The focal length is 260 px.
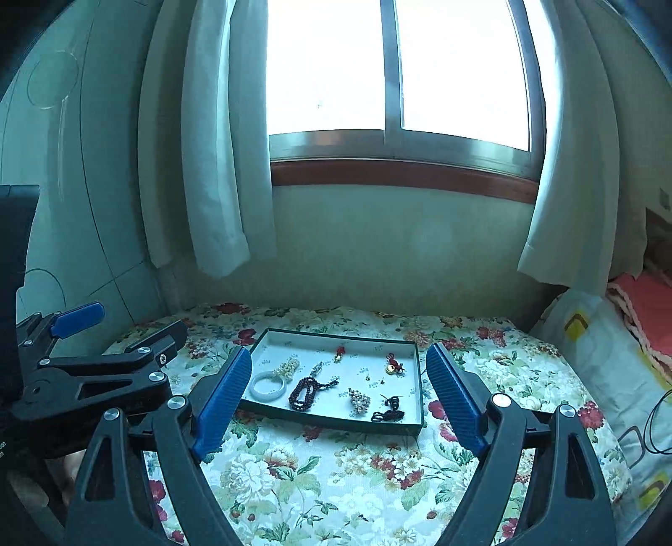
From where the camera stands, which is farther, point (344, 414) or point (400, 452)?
point (344, 414)

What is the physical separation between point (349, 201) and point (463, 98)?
53.5 cm

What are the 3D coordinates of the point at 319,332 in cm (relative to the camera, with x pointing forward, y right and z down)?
(61.5, -4.7, 12.3)

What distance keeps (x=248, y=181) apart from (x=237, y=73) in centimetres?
30.3

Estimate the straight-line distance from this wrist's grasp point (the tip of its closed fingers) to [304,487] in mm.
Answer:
279

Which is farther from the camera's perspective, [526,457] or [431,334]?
[431,334]

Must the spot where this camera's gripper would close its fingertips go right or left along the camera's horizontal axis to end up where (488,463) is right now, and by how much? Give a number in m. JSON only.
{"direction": "right", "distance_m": 0.040}

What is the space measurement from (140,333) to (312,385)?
0.535 m

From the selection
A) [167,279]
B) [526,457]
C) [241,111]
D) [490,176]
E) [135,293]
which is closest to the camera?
[526,457]

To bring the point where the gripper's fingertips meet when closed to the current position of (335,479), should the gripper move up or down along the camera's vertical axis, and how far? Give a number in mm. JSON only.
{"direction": "down", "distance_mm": 235}

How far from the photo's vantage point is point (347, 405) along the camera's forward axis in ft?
1.331

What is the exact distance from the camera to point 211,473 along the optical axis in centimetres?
26.0

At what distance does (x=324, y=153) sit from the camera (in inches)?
29.69

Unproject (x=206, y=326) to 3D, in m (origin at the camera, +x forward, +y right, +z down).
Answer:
(0.649, -0.374, 0.129)

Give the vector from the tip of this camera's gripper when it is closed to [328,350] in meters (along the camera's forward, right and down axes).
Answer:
(0.412, -0.023, 0.113)

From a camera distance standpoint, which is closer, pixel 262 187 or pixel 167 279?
pixel 262 187

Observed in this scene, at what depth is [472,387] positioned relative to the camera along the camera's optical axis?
0.276 feet

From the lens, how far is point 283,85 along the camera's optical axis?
66.3 centimetres

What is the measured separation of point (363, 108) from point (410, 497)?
0.939m

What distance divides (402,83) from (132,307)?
1.149 m

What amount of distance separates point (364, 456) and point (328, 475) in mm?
61

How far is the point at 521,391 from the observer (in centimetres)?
38.1

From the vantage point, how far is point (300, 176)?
65.5 cm

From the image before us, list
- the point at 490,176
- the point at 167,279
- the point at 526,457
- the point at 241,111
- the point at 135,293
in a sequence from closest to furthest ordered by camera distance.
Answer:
the point at 526,457, the point at 241,111, the point at 490,176, the point at 135,293, the point at 167,279

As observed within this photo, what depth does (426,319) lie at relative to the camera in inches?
26.81

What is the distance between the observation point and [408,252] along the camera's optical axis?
2.330ft

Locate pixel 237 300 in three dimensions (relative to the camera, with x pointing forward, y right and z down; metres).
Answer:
(0.819, -0.341, 0.064)
